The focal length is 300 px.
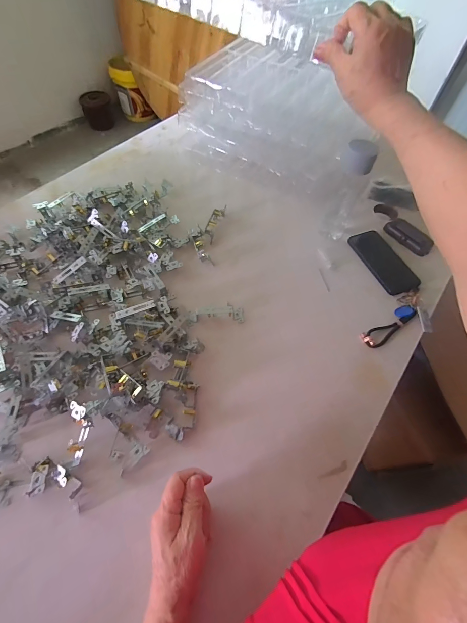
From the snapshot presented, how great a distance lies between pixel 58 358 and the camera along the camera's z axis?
0.487 metres

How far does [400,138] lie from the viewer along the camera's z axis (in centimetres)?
34.8

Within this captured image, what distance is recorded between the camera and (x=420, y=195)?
1.157ft

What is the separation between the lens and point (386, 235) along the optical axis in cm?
70.9

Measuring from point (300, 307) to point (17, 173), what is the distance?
2.304 meters

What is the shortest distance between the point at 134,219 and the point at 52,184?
0.973 feet

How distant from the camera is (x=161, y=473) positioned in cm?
41.9

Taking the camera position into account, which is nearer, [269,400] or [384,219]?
[269,400]

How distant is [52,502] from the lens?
0.396 meters

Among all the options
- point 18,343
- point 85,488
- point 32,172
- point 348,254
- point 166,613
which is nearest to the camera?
point 166,613

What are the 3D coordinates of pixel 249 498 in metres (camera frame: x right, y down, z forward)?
(0.022, 0.261, 0.416)

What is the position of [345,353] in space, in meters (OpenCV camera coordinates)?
(0.201, 0.076, 0.534)

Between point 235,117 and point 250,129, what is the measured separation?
0.144 feet

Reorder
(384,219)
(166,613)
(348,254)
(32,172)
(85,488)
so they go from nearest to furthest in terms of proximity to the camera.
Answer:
(166,613), (85,488), (348,254), (384,219), (32,172)

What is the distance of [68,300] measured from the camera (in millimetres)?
536

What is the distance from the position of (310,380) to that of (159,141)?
31.54 inches

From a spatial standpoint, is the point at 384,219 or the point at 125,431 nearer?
the point at 125,431

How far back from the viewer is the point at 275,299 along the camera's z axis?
59.5 cm

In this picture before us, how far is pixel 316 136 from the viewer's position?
635mm

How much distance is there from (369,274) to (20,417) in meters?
0.689

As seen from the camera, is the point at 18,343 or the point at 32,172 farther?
the point at 32,172

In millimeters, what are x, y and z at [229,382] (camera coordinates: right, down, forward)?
(-7, 117, 493)

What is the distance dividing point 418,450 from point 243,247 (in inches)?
29.02
